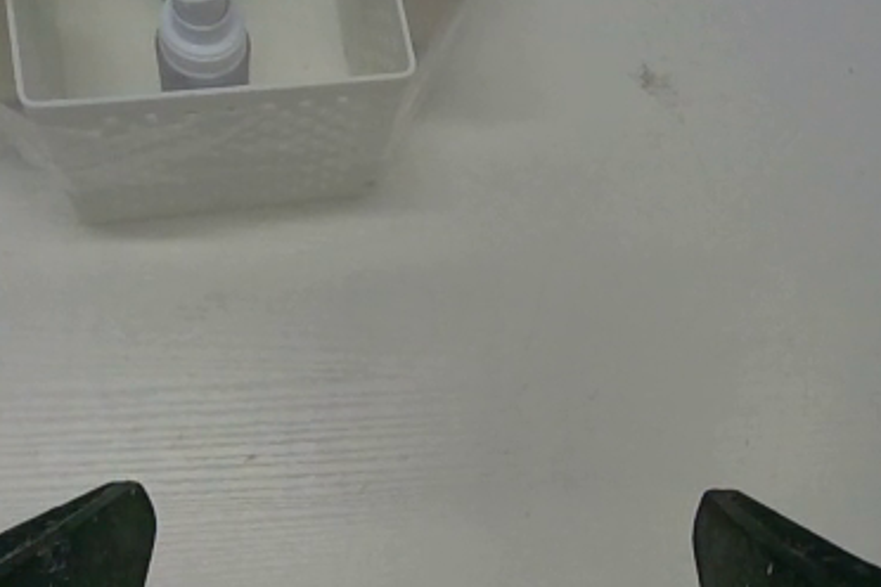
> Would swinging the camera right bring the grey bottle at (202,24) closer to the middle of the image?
no
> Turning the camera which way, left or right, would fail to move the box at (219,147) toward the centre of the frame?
right
